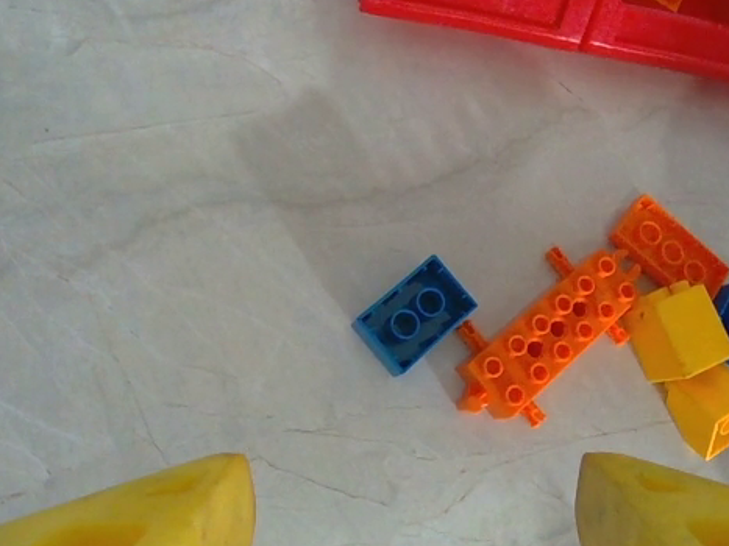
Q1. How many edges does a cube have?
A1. Twelve edges.

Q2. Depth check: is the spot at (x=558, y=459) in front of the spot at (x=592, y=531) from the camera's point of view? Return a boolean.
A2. false

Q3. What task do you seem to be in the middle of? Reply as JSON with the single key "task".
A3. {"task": "picking up toy building pieces"}

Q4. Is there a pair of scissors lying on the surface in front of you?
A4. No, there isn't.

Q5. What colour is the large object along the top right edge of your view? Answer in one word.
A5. Red

